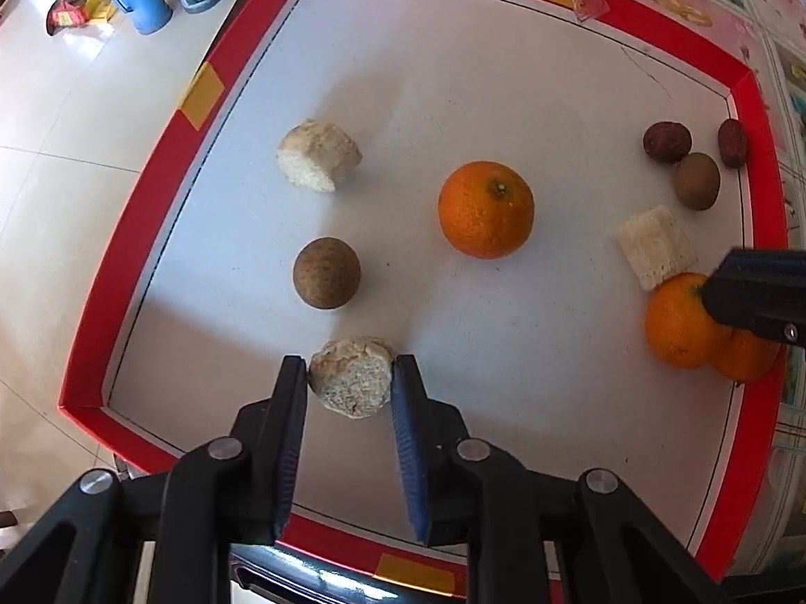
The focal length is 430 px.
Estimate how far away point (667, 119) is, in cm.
15.9
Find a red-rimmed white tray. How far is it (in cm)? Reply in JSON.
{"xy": [448, 53], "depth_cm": 17.6}
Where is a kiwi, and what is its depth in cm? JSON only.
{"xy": [324, 270], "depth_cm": 13.5}
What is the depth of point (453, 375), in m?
0.138
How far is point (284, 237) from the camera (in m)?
0.159
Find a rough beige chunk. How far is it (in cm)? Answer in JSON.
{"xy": [351, 370], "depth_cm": 11.4}
